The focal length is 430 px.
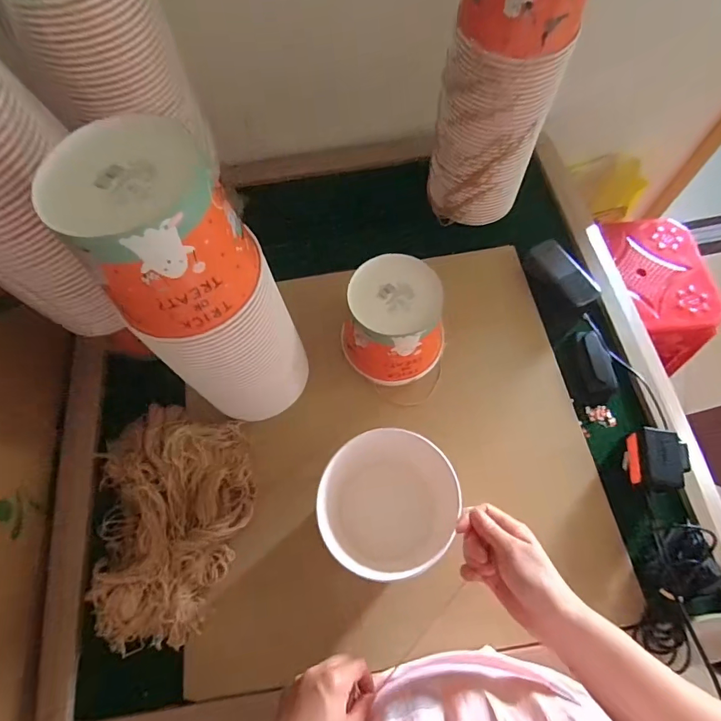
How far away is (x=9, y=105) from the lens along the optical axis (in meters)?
0.390

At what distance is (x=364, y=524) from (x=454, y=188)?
581 mm

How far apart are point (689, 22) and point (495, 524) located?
4.057 feet

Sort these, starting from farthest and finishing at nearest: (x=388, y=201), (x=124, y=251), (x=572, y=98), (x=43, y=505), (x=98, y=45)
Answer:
(x=572, y=98) → (x=388, y=201) → (x=43, y=505) → (x=98, y=45) → (x=124, y=251)

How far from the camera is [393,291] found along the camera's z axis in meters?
0.595

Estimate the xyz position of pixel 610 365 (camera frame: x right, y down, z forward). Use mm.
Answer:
(390, 8, 675)

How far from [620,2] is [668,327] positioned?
30.70 inches

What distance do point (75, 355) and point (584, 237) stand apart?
3.034ft

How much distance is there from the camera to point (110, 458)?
63.9 centimetres

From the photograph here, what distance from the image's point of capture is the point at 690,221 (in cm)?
219.4

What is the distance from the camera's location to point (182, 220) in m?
0.333

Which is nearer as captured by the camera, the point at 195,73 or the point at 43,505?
the point at 43,505

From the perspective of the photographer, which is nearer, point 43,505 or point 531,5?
point 531,5

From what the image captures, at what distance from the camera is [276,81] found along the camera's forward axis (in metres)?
0.823

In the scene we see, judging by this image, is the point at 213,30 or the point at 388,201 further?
the point at 388,201

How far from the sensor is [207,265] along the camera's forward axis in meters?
0.371

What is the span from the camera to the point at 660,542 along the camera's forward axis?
0.552m

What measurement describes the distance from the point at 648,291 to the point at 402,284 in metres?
0.662

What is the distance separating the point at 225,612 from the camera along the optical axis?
22.87 inches

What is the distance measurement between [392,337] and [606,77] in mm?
1060

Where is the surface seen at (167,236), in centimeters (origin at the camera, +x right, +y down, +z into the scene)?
(-14.7, -9.4, 32.9)

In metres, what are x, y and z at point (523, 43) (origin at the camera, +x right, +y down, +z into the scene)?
(0.202, -0.395, 0.539)

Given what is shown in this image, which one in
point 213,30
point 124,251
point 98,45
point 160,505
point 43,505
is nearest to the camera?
point 124,251
